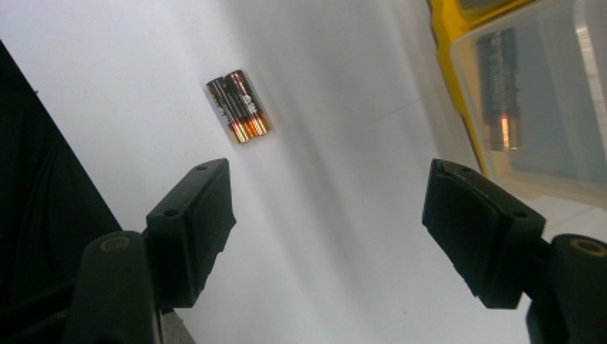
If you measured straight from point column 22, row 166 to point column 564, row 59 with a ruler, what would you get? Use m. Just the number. 0.420
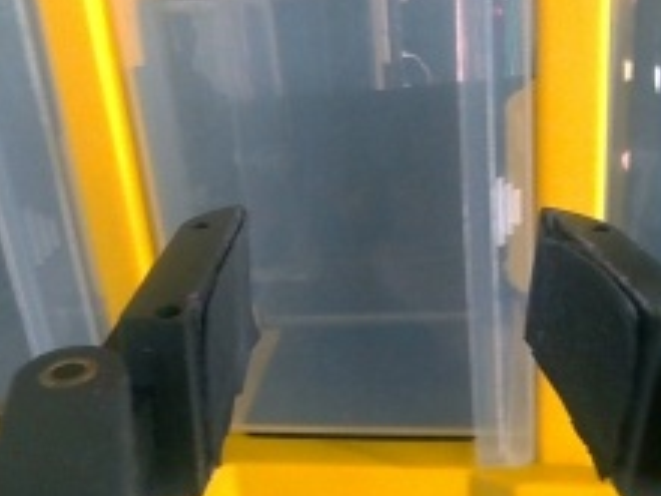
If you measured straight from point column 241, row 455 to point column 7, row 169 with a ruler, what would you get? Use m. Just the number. 0.082
